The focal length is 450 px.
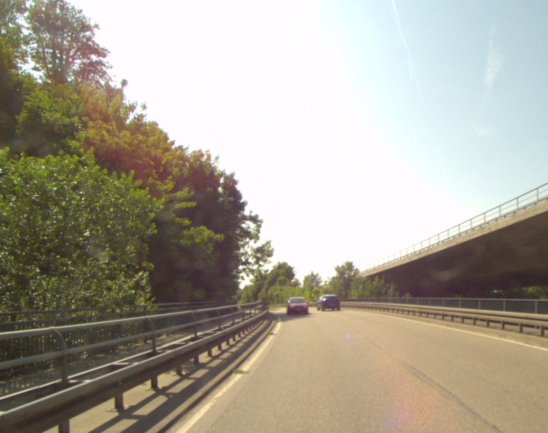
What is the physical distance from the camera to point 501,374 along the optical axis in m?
7.95

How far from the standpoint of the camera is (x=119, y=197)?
1458cm

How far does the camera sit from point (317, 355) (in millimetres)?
12080

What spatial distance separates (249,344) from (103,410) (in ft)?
34.0

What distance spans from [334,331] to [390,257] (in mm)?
41976

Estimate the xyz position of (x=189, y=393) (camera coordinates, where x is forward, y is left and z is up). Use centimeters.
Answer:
(761, 142, -304)

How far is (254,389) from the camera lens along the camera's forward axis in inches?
315

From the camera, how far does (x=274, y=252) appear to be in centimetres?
4716

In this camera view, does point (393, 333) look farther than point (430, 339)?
Yes

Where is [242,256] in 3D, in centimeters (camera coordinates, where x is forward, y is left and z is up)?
(4589, 290, -421)

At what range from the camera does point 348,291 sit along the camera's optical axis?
5536 centimetres

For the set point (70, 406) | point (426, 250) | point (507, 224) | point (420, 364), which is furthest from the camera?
point (426, 250)

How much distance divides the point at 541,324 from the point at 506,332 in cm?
397

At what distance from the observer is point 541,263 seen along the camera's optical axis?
3412 cm

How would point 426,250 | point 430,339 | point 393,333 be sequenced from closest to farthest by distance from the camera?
point 430,339
point 393,333
point 426,250

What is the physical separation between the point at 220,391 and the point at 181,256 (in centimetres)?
1964

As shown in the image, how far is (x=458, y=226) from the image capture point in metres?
39.2

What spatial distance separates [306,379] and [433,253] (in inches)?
1539

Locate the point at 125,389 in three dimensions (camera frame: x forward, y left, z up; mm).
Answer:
(5428, 1760, -2086)

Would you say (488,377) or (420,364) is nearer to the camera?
(488,377)

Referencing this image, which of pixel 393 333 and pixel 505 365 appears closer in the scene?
pixel 505 365

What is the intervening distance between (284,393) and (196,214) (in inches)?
1349

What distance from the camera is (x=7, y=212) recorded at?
12.7 m
